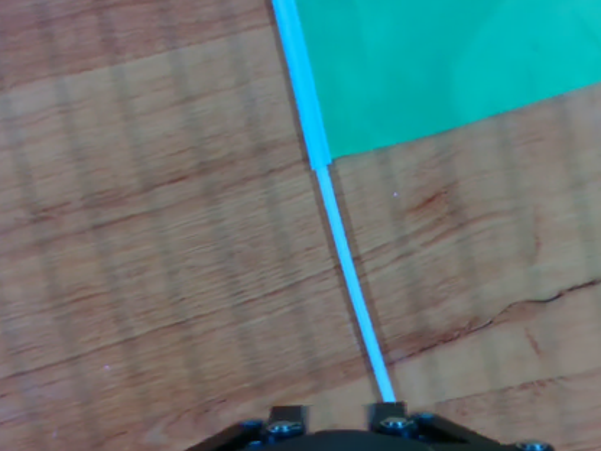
How distant is the point at (3, 363) from the point at (80, 19)?
A) 16.7 inches B) 9.5 inches
B
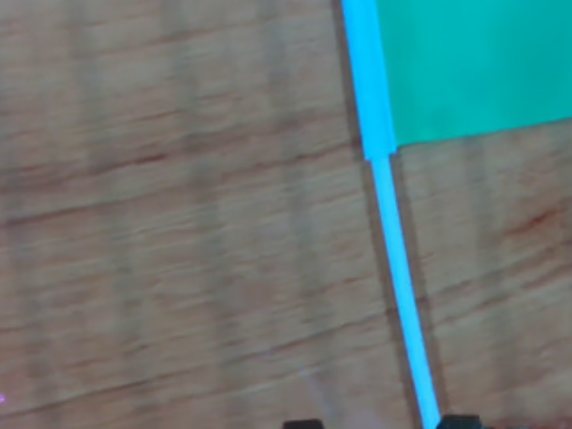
How distant is the point at (432, 242) from the point at (163, 356)?
A) 8.2 inches B) 13.5 inches C) 5.0 inches
C
